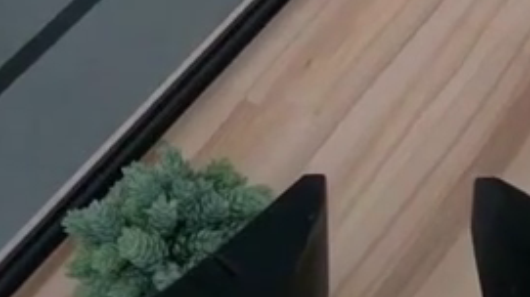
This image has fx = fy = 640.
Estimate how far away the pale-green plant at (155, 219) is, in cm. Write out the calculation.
True size ≈ 13.3 cm
Edge pixels: (73, 280), (231, 164)
Size in the image = √((231 − 73)² + (280 − 164)²) = 196 px
Depth = focal length × true size ÷ size in the image = 640 × 13.3 ÷ 196 = 43.4 cm
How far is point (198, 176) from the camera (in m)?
0.455
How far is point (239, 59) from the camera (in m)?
0.632
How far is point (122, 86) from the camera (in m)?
1.677
